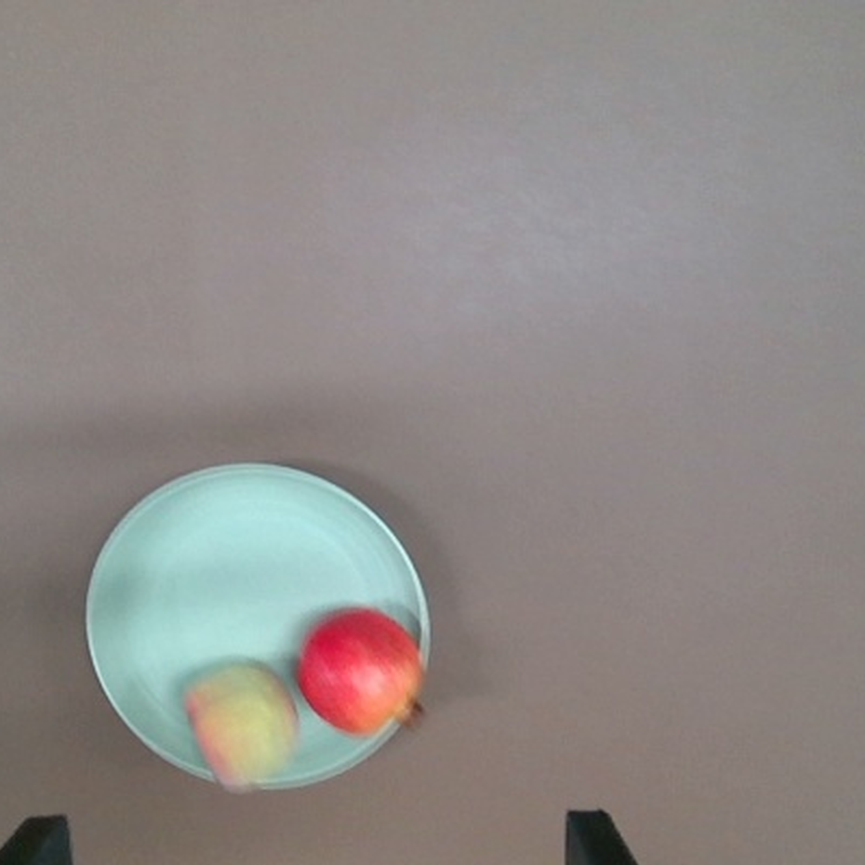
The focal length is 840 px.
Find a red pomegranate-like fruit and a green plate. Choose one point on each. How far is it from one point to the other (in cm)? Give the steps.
Red pomegranate-like fruit: pixel (362, 664), depth ~ 51.3 cm
Green plate: pixel (223, 567), depth ~ 56.7 cm
Difference in the image plane ~ 11.0 cm
Depth difference = 56.7 - 51.3 = 5.4 cm
Straight-line distance = sqrt(difference in the image plane**2 + depth difference**2) = sqrt(11.0**2 + 5.4**2) = 12.3 cm
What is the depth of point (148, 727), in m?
0.576
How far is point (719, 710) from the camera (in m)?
0.590
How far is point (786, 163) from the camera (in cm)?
50.2
